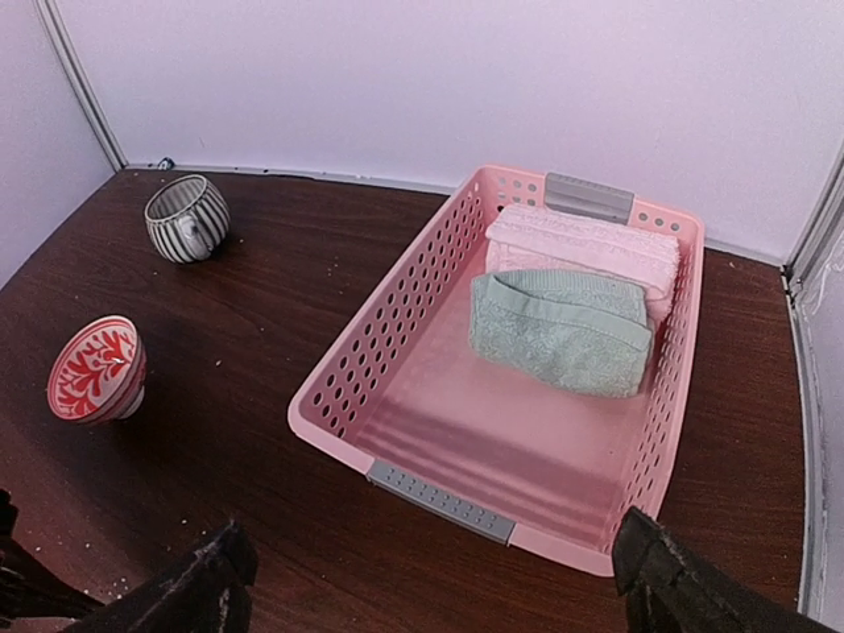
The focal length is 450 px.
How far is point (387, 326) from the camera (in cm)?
32.1
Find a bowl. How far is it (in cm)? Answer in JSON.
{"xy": [95, 388], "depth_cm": 33.3}
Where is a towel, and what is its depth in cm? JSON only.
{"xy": [570, 329], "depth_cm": 30.0}
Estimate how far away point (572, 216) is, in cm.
35.7
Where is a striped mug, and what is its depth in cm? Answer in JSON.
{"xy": [186, 216], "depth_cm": 42.7}
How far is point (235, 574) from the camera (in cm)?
8.2
